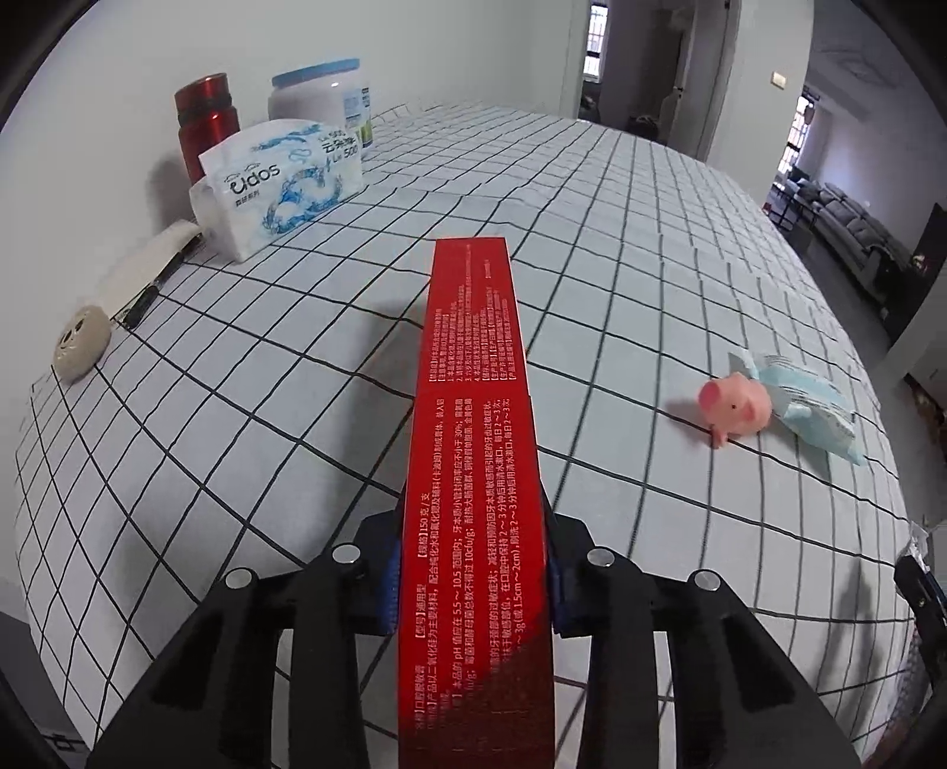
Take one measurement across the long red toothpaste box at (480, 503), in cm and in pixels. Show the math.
Physical span ~ 3.5 cm
Endpoints: (402, 503), (541, 503)
Apparent span = 541 - 402 = 139 px
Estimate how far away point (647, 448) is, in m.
0.167
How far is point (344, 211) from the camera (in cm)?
30.7
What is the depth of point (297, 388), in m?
0.179
